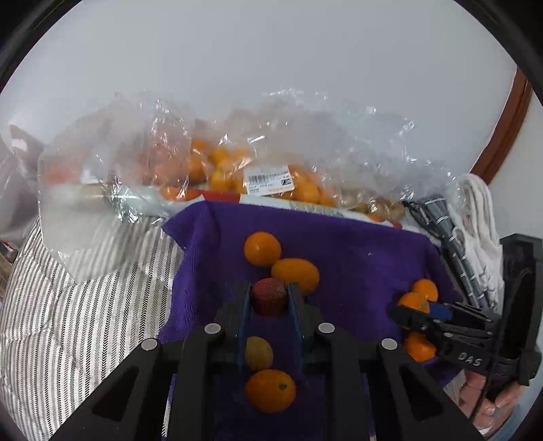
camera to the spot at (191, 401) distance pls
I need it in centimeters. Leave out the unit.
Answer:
4.2
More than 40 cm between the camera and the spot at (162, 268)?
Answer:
no
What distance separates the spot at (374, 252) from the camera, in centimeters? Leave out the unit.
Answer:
24.5
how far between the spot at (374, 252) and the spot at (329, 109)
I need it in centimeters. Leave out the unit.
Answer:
20.3
